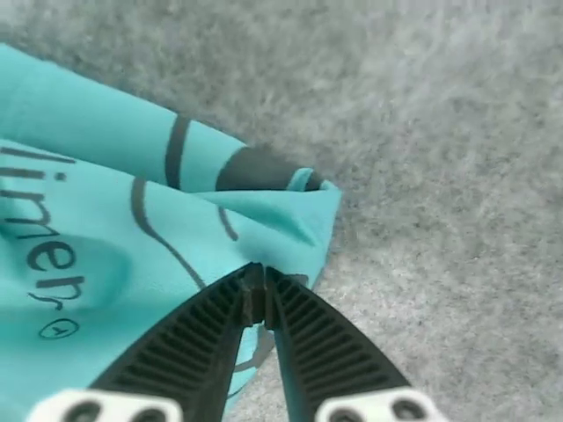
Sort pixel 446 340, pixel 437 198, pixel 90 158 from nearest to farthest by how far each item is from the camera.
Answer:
pixel 90 158 → pixel 437 198 → pixel 446 340

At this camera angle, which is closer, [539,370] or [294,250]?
[294,250]

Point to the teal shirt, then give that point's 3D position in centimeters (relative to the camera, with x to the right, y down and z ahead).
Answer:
(106, 168), at (-5.1, -1.2, 11.1)

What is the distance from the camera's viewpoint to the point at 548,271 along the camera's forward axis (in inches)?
5.80

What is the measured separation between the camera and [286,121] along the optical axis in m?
0.128

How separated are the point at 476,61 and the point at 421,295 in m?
0.083

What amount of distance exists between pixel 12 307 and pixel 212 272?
6.1cm

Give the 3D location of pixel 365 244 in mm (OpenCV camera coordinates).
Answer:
(27, 12, 144)

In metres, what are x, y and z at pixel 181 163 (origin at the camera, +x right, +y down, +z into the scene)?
(-0.033, -0.015, 0.122)

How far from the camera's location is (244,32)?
11.9 centimetres

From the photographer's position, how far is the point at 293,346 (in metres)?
0.091

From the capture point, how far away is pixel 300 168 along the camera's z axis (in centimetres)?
13.3

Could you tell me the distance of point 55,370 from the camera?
0.423ft

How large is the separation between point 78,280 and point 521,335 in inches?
6.41

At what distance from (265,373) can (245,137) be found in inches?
3.85

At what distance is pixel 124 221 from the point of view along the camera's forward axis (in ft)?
0.382

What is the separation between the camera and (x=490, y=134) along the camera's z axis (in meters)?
0.129
